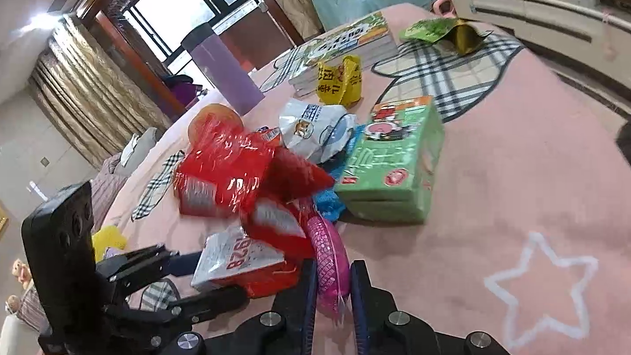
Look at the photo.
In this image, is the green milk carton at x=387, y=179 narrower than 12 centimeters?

yes

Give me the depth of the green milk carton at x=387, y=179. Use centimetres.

about 14.3 centimeters

